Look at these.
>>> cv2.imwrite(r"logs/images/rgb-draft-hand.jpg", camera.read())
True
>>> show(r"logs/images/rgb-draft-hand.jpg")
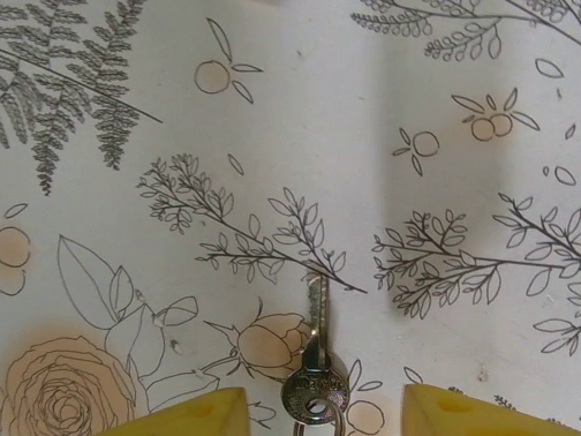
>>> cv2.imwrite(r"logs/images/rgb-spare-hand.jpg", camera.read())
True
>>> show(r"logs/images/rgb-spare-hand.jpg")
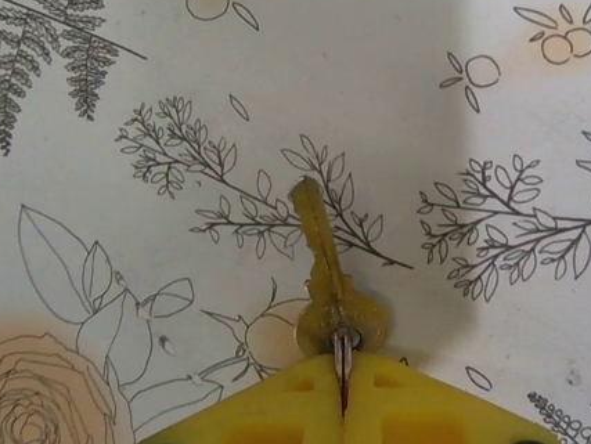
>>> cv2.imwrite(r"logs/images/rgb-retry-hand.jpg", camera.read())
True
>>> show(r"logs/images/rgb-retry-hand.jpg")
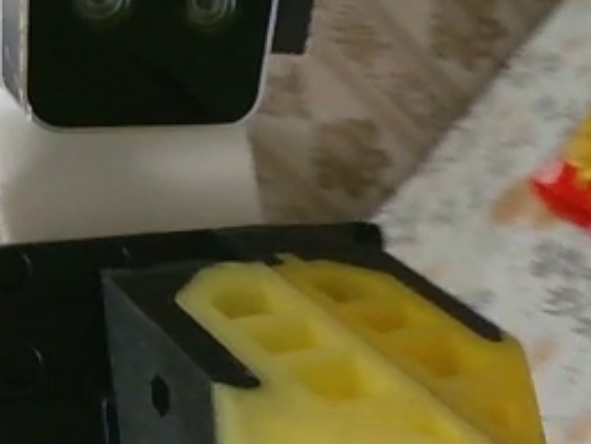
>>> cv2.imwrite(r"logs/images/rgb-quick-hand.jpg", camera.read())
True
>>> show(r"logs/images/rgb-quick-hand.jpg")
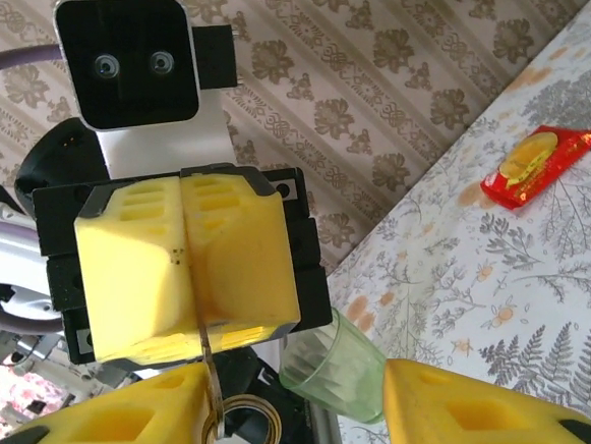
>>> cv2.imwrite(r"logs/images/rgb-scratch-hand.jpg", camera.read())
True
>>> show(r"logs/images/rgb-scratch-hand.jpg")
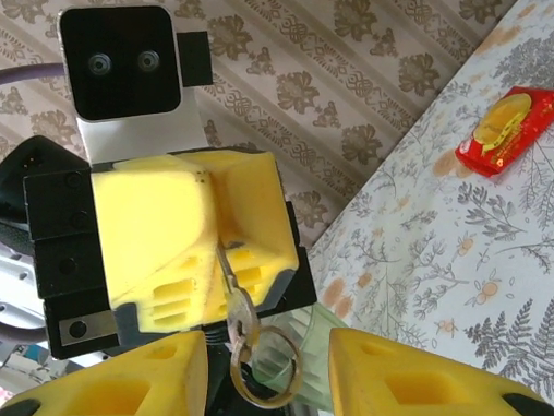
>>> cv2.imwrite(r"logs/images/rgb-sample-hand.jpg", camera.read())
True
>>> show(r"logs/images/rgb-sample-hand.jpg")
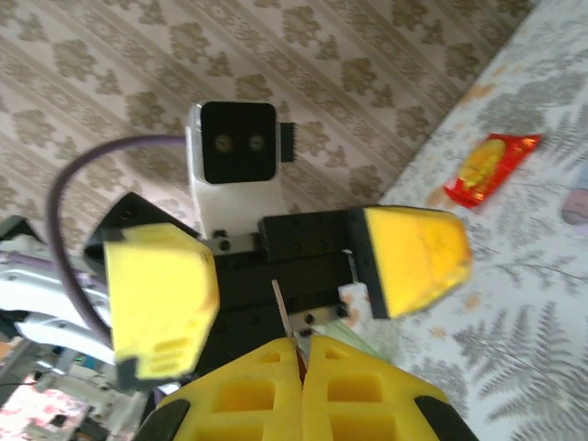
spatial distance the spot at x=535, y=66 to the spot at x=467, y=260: 47.8 centimetres
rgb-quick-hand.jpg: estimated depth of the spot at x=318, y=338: 39.2 centimetres
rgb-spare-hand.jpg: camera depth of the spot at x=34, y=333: 11.1 centimetres
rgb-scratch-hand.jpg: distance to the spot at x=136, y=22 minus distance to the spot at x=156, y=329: 4.0 centimetres
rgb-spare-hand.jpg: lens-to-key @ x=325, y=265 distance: 9.6 centimetres
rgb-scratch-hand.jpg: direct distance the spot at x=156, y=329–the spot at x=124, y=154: 8.1 centimetres
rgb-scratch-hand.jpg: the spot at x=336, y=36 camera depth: 65.1 centimetres
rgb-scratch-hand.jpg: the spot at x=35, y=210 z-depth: 14.7 centimetres
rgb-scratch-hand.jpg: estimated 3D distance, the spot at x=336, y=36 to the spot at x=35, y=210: 59.8 centimetres
